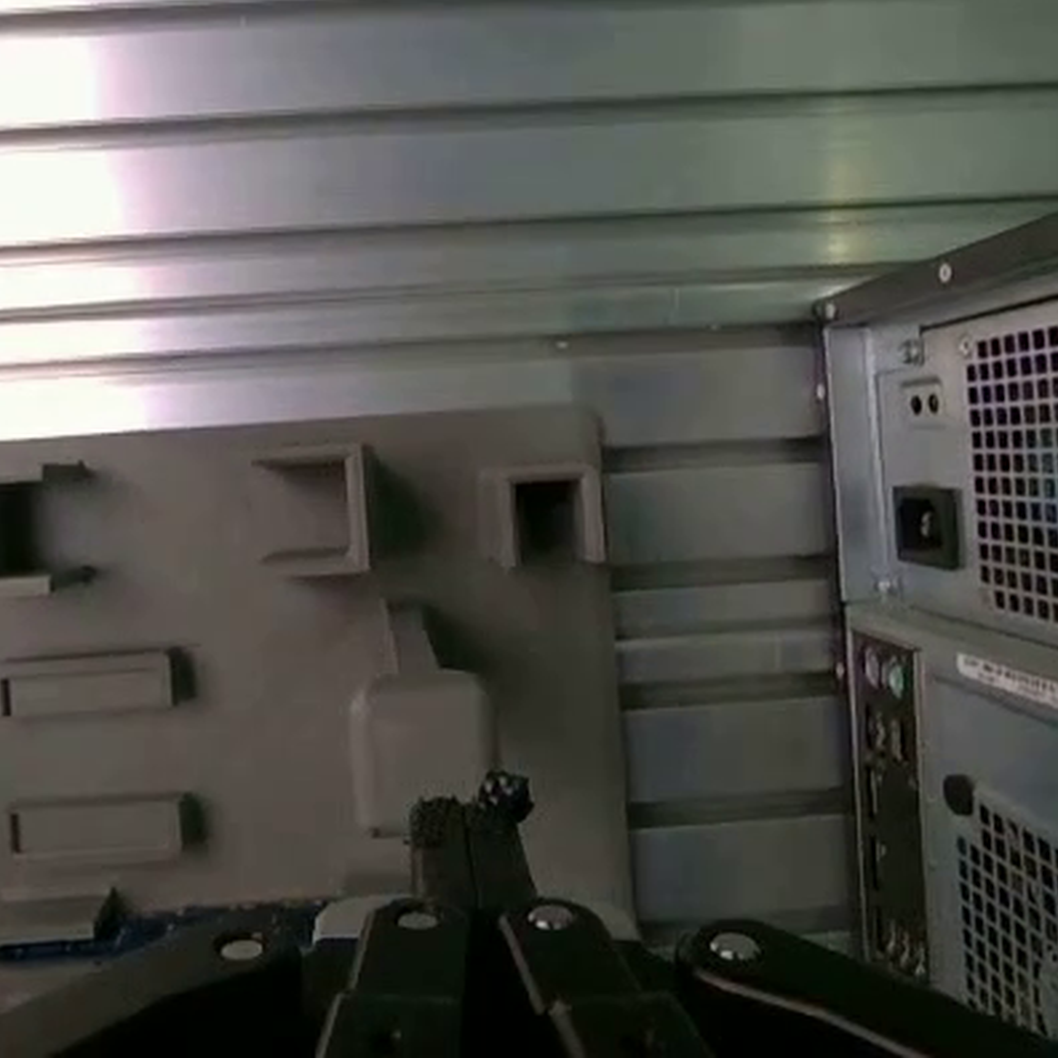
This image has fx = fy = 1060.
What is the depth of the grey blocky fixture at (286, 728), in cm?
34.5
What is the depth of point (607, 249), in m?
0.358
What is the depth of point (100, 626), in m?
0.344
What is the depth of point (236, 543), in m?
0.345
